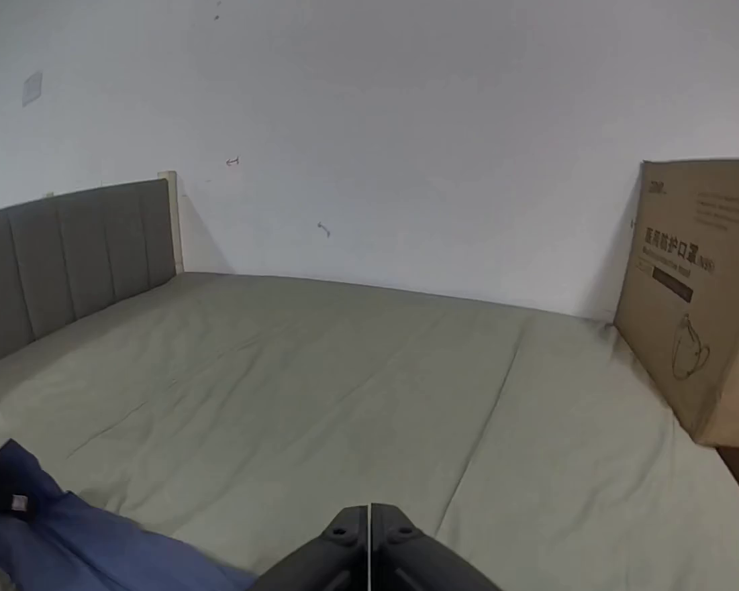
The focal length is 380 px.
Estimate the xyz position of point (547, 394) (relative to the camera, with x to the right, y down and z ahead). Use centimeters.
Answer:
(31.8, 16.7, 61.5)

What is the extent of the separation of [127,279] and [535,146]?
4.239 feet

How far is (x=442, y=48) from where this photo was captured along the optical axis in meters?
0.944

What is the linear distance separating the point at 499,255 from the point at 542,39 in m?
0.656

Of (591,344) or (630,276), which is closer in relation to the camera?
(591,344)

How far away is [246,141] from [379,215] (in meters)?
0.517

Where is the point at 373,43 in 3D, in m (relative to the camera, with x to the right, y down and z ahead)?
(0.013, -0.750, 0.987)

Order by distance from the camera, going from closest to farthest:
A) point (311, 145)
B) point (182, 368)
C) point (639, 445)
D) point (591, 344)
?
point (639, 445), point (182, 368), point (591, 344), point (311, 145)

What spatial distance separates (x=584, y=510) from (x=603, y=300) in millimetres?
836

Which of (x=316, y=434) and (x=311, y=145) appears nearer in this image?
(x=316, y=434)

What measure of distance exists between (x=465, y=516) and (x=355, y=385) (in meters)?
0.303

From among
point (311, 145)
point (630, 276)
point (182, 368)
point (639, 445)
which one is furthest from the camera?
point (311, 145)

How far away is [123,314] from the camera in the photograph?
0.922 metres

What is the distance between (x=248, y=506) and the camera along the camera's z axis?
1.183ft

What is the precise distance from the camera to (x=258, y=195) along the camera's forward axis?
1221mm

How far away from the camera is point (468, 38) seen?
914 mm

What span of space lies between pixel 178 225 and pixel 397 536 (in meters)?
1.484

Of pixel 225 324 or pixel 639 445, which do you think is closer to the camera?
pixel 639 445

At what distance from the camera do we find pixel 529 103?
92.8 centimetres

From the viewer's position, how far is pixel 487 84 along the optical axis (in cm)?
94.4

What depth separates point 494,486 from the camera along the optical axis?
1.324ft

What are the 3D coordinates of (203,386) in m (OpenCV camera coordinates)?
(-0.282, 0.148, 0.591)

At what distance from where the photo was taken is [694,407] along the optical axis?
19.98 inches
